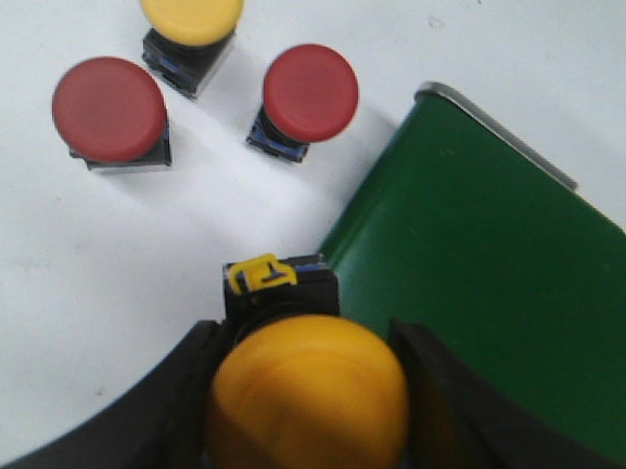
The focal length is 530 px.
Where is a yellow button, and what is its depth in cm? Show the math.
Pixel: (191, 22)
Endpoints: (151, 23), (237, 23)
Apparent size = 237 - 151 = 86 px
True size ≈ 3.1 cm
Depth = focal length * true size / apparent size = 530 * 3.1 / 86 = 19.1 cm
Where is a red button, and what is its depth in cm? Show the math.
Pixel: (109, 108)
Endpoints: (109, 57), (109, 161)
Apparent size = 161 - 57 = 104 px
True size ≈ 3.7 cm
Depth = focal length * true size / apparent size = 530 * 3.7 / 104 = 18.9 cm
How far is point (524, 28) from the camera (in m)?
0.31
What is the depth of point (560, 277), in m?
0.23
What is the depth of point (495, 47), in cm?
30.6
